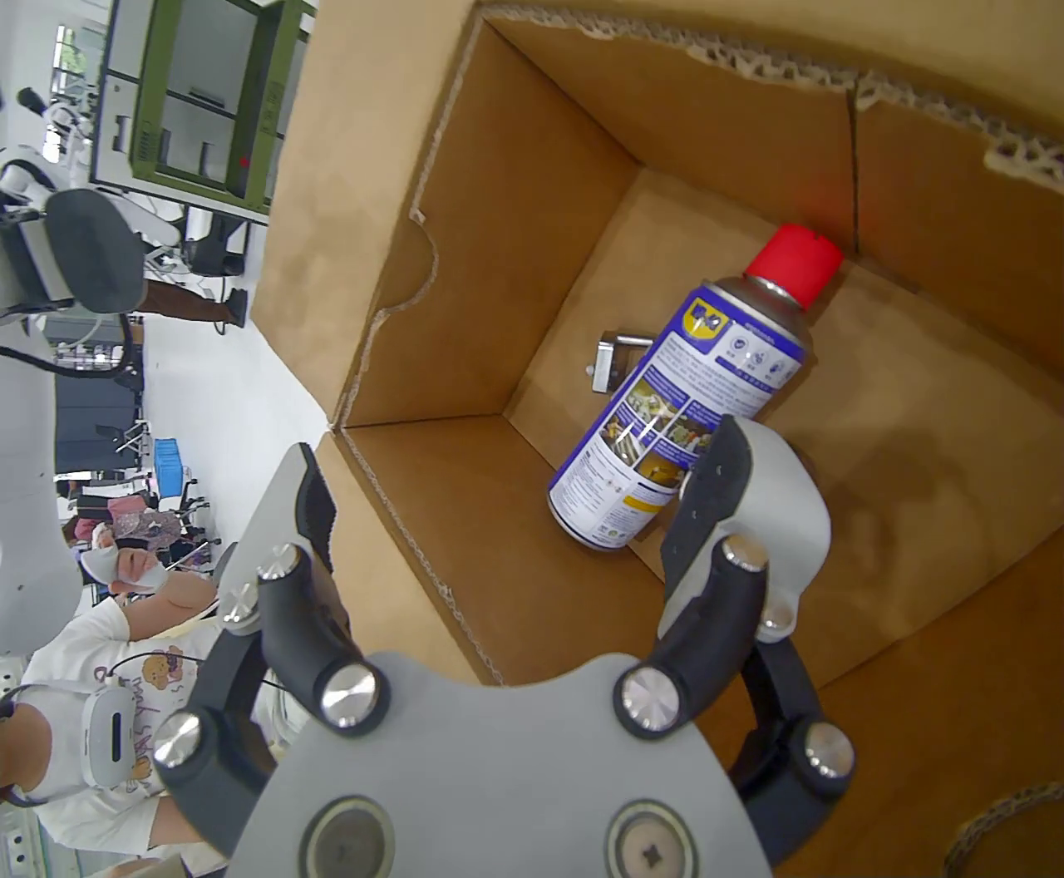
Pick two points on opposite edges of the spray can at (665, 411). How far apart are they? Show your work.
Real size ≈ 20.0 cm
Edges: (558, 521), (831, 243)
Size in pixels = √((831 - 558)² + (521 - 243)²) = 390 px
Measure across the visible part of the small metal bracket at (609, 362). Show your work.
Real size ≈ 4.3 cm
Edges: (592, 384), (632, 333)
Size in pixels = √((632 - 592)² + (384 - 333)²) = 65 px
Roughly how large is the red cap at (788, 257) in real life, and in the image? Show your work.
Real size ≈ 3.2 cm
Edges: (767, 243), (827, 283)
Size in pixels = √((827 - 767)² + (283 - 243)²) = 72 px
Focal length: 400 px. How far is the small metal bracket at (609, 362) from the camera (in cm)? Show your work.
Distance from the camera = focal length × real size / size in pixels = 400 × 4.3 / 65 = 26.5 cm
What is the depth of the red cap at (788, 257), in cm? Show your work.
Distance from the camera = focal length × real size / size in pixels = 400 × 3.2 / 72 = 17.8 cm
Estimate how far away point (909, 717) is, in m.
0.142
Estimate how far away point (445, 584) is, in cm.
19.7
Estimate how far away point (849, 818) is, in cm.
12.2
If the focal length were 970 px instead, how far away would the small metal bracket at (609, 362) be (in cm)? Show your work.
Distance from the camera = focal length × real size / size in pixels = 970 × 4.3 / 65 = 64.2 cm
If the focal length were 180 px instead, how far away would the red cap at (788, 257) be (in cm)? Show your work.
Distance from the camera = focal length × real size / size in pixels = 180 × 3.2 / 72 = 8.0 cm
